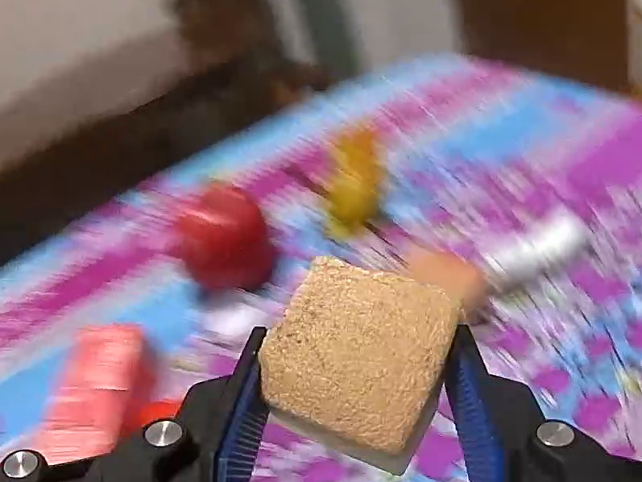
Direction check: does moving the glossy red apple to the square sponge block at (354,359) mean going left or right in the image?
right
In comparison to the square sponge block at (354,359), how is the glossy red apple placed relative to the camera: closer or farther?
farther
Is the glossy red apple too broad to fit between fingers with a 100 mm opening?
no
